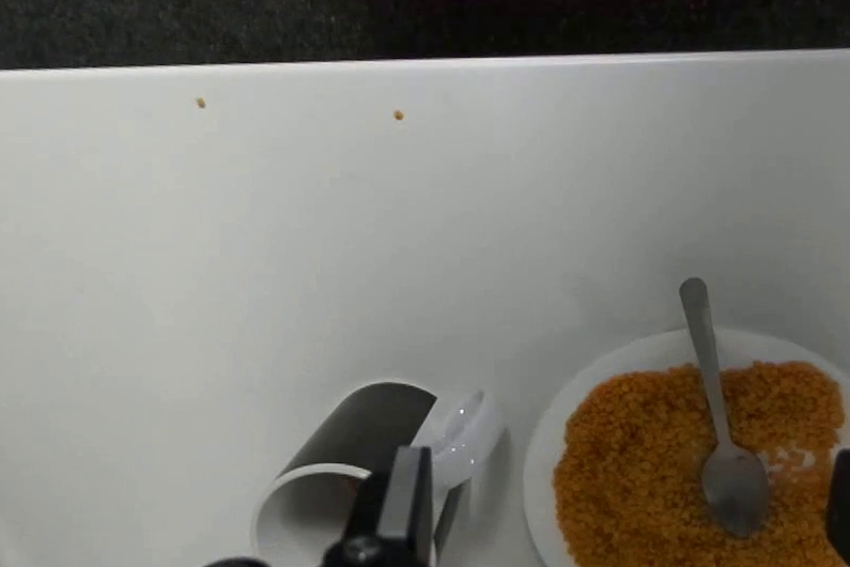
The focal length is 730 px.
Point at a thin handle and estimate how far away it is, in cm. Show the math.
Pixel: (691, 290)
Endpoints: (690, 278), (732, 446)
Apparent size = sqrt((732 - 690)^2 + (446 - 278)^2) = 173 px
True size: about 9.0 cm
Distance = focal length * true size / apparent size = 730 * 9.0 / 173 = 38.0 cm
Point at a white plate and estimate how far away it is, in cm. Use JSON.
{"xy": [662, 351], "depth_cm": 36.9}
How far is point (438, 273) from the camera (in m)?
0.376
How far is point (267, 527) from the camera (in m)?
0.341
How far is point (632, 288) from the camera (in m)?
0.364
